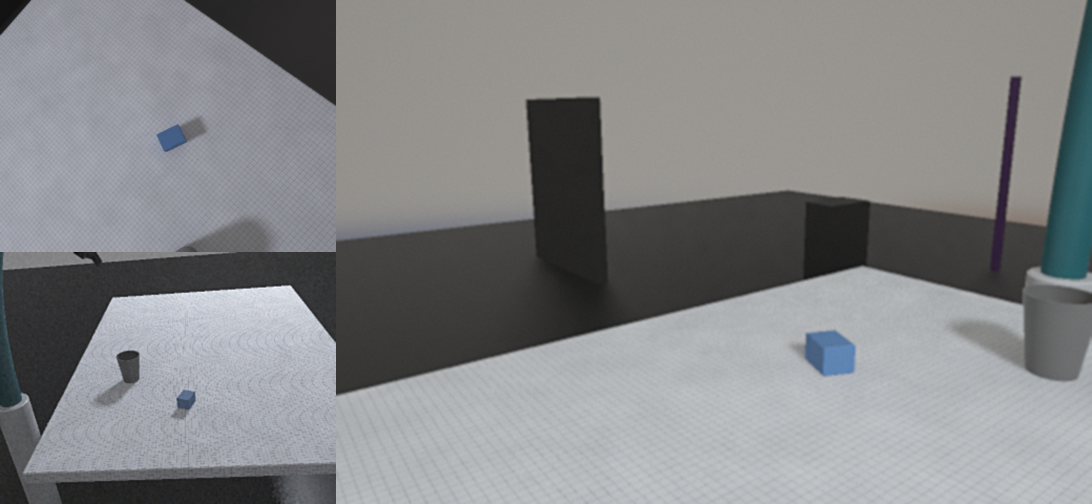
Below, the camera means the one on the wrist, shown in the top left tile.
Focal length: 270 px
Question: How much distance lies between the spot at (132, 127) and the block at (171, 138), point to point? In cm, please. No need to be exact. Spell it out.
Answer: nine centimetres

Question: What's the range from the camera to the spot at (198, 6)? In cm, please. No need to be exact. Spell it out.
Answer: one hundred twenty-five centimetres

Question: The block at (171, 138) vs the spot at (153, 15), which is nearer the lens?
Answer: the block at (171, 138)

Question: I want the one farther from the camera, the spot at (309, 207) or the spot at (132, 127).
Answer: the spot at (132, 127)

